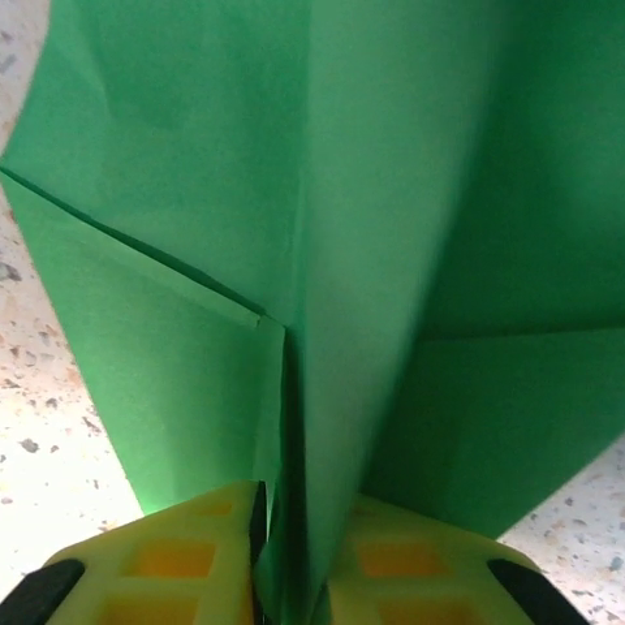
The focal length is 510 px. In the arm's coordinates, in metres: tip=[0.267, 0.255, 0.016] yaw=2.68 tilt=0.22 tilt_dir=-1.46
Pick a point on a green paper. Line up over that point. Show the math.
Green paper: at (443, 188)
Going straight down, the gripper lands at: (282, 506)
Gap right in the image ≈ 0.026 m
Gap up in the image ≈ 0.056 m
Image right, in the arm's axes = (cos(yaw), sin(yaw)) = (cos(2.68), sin(2.68)) = (-0.895, 0.445)
Image up, in the arm's axes = (-sin(yaw), cos(yaw)) = (-0.445, -0.895)
Move = gap right × image right + gap up × image up = 0.026 × (-0.895, 0.445) + 0.056 × (-0.445, -0.895) = (-0.048, -0.039) m
New position = tip + move = (0.267, 0.255) + (-0.048, -0.039) = (0.219, 0.216) m
Length of the move = √((-0.048)² + (-0.039)²) = 0.062 m
Lined up before moving (within 0.02 m)? 0.062 ≥ 0.02, so no
